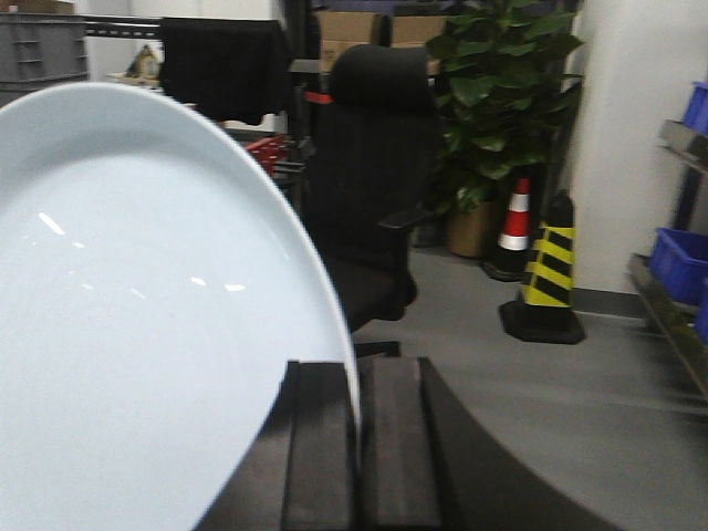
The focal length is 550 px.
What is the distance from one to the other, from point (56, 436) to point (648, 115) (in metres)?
2.372

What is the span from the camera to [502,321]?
7.612 feet

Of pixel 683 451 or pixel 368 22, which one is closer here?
pixel 683 451

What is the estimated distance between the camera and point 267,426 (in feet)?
0.305

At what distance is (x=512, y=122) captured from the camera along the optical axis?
8.513 ft

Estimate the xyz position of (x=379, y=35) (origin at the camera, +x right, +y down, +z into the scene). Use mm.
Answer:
(131, -1116, 2923)

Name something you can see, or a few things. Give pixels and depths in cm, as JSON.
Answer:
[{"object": "plain white plate", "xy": [134, 321], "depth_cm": 16.5}]

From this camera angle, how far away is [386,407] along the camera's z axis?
99 millimetres

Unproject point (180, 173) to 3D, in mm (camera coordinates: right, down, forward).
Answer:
(-52, -22, 164)

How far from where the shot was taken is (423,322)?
2308mm

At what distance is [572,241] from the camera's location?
211.5 cm

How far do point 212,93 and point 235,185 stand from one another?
6.527 ft

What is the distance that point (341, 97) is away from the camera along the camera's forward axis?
179.5cm

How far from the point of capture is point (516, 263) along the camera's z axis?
2675 mm

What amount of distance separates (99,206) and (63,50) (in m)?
2.063

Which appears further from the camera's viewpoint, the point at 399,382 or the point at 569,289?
the point at 569,289

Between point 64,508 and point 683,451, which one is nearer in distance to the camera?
point 64,508

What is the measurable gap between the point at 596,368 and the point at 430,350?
598 mm
